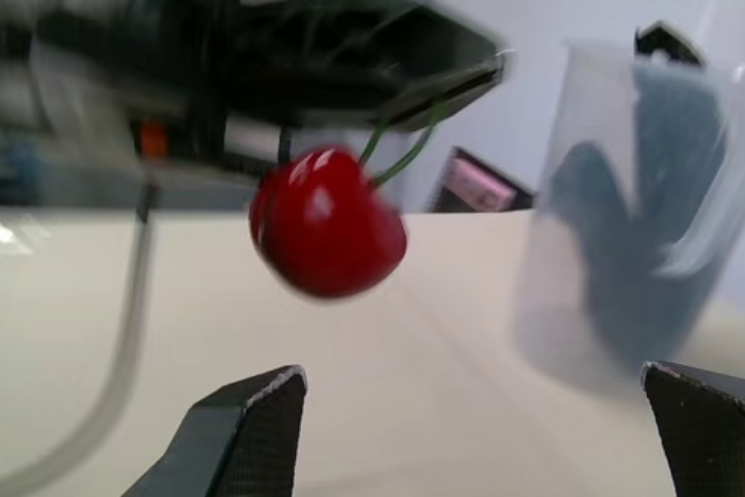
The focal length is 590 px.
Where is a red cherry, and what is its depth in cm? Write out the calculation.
Position in the image: (330, 224)
Opposite edges: (281, 166), (368, 287)
Apparent span = √((368 − 281)² + (287 − 166)²) = 149 px
Physical span ≈ 3.3 cm
Distance from the camera = focal length × physical span ÷ apparent span = 590 × 3.3 ÷ 149 = 13.1 cm
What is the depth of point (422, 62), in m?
0.123
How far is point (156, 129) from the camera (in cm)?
15.7
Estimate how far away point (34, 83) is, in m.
0.181
